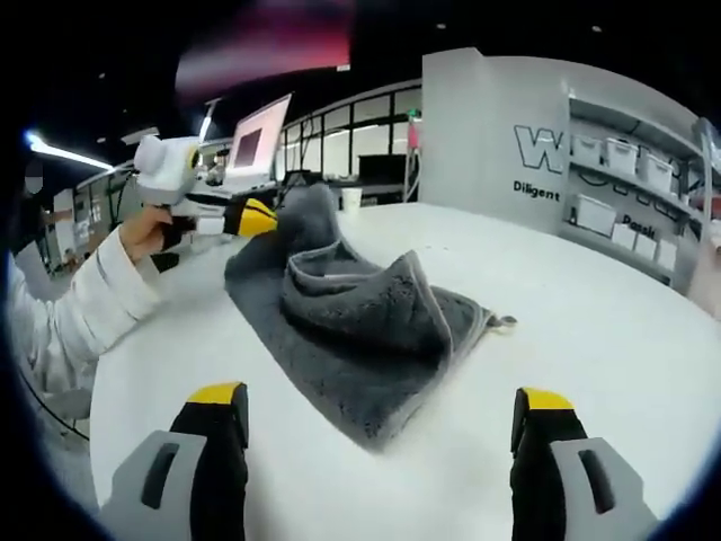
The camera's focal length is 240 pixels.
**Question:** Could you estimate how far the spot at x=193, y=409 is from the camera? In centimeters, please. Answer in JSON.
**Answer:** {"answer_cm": 6.3}

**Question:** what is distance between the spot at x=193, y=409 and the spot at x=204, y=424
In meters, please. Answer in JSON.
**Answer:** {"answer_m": 0.011}

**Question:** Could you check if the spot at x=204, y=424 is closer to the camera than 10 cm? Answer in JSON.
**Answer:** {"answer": true}

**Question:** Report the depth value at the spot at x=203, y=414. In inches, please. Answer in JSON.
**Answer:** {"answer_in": 2.5}

